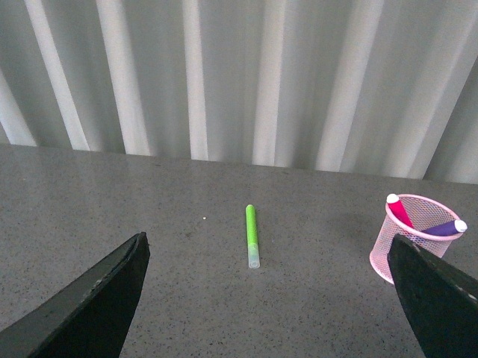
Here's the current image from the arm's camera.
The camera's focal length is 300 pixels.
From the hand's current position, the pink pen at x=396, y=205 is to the right.
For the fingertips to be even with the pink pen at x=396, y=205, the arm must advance 9.8 inches.
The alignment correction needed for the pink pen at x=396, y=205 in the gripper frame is 7.9 inches to the right and 6.1 inches down.
